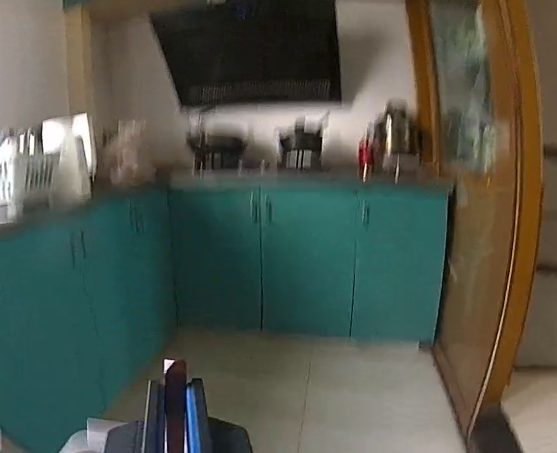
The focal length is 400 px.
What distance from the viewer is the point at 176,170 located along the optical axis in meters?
2.27

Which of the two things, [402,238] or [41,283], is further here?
[402,238]

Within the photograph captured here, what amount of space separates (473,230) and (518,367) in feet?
2.58

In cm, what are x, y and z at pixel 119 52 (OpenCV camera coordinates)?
(-90.6, -111.5, 222.1)

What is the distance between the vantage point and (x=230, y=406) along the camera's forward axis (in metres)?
1.40

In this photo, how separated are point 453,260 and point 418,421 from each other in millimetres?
726

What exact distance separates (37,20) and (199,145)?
1.07 metres

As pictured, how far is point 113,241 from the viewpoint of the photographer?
1.34 m

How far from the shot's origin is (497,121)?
1.21 m

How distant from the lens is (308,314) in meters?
1.88

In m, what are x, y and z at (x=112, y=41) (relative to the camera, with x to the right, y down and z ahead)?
(-0.952, -1.207, 2.210)

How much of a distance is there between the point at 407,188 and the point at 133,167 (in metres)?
1.21

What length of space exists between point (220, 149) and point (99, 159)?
0.60 metres

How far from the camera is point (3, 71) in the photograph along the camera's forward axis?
1.39 metres

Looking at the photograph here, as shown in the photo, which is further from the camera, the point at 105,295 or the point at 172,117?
the point at 172,117

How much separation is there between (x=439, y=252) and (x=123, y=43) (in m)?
2.11

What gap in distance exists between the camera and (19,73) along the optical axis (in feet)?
4.90

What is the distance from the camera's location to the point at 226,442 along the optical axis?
8.8 centimetres

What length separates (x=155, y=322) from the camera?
1687mm

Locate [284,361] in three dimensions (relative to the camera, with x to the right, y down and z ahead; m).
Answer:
(0.040, 0.597, 1.753)

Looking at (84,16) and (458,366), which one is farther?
(84,16)

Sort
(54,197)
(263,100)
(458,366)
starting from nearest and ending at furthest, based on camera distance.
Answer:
(54,197)
(458,366)
(263,100)

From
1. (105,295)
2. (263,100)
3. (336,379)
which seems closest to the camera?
(105,295)
